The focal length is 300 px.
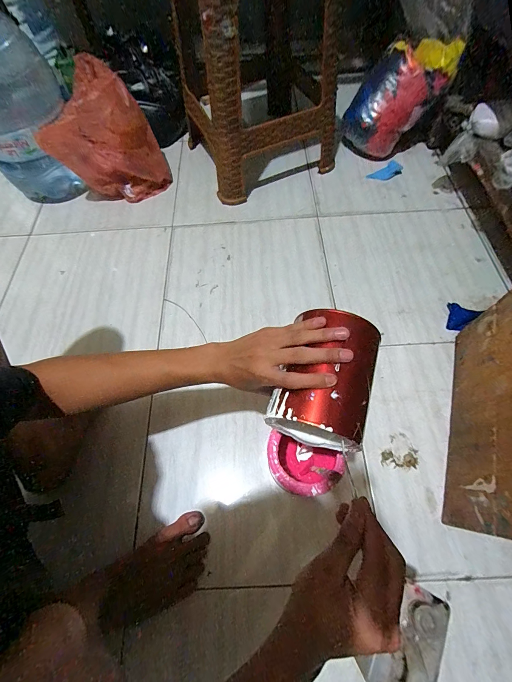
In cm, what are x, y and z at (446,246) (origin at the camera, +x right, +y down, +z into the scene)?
(48.1, -24.0, 76.3)

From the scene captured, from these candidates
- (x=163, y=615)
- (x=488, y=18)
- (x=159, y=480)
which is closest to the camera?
(x=163, y=615)

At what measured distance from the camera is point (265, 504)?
0.519 metres

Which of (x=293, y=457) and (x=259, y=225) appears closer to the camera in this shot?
(x=293, y=457)

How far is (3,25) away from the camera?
2.074 ft

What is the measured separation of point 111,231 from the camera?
84.1 centimetres

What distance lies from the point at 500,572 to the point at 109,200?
1.199 m

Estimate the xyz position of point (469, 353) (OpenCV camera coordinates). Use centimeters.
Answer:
(39.9, 2.3, 56.6)

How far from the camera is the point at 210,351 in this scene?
387 mm

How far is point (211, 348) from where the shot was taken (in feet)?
1.276

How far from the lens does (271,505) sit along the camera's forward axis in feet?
1.701

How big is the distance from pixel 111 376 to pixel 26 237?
746 millimetres

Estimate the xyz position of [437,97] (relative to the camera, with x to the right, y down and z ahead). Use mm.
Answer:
(489, -658, 817)

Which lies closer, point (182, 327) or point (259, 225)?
point (182, 327)

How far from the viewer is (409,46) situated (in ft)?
2.581

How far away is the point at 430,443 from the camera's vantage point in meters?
0.550

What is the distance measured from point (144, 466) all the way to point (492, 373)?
61.2 cm

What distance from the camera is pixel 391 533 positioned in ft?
1.604

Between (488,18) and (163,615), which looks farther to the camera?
(488,18)

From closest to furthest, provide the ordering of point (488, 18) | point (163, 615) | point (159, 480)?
1. point (163, 615)
2. point (159, 480)
3. point (488, 18)

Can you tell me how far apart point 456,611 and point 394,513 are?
0.142m

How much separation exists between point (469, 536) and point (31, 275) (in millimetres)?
1086

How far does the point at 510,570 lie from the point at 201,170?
3.658 feet
